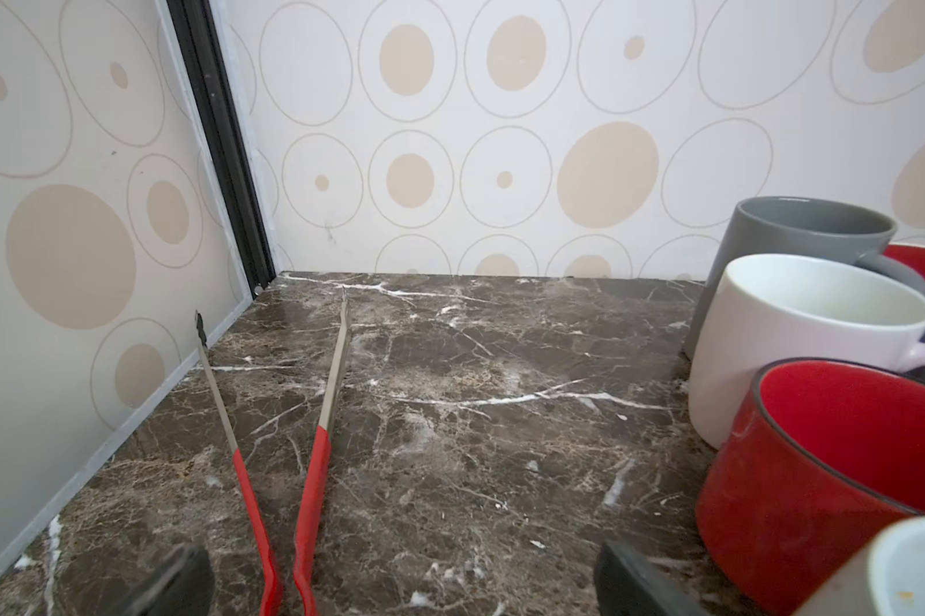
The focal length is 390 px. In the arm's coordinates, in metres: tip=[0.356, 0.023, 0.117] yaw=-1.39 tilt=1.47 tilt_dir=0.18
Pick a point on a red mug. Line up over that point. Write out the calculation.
Red mug: pixel (809, 431)
Spot straight below the gripper: below the picture
Error right in the picture ≈ 0.203 m
Error up in the picture ≈ 0.088 m
Picture right, in the arm's axes = (cos(yaw), sin(yaw)) = (cos(-1.39), sin(-1.39)) = (0.180, -0.984)
Picture up, in the arm's axes = (-sin(yaw), cos(yaw)) = (0.984, 0.180)
Move = error right × picture right + error up × picture up = 0.203 × (0.180, -0.984) + 0.088 × (0.984, 0.180) = (0.123, -0.184) m
Goal = tip + move = (0.356, 0.023) + (0.123, -0.184) = (0.479, -0.161) m
Length of the move = √(0.123² + (-0.184)²) = 0.221 m
Lined up to begin with (within 0.02 m)? 0.221 ≥ 0.02, so no
